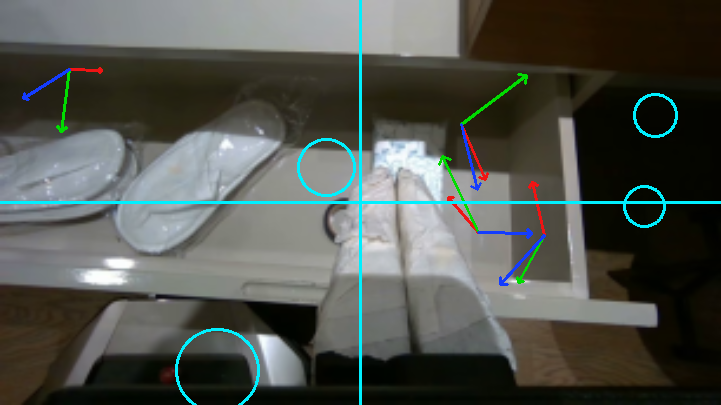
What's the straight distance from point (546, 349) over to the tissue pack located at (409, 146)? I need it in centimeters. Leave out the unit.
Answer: 65.8
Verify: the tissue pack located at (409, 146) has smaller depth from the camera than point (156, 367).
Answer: yes
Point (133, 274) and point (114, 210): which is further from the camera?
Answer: point (114, 210)
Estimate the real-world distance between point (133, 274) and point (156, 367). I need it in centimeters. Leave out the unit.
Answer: 34.4
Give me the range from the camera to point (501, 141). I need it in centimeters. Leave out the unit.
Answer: 53.7
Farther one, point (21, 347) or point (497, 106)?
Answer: point (21, 347)
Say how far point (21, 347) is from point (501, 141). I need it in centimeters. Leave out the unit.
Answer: 114.1
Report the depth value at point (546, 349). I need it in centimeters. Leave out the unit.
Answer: 85.4
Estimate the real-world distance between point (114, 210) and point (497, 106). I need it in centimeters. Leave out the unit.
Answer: 57.5
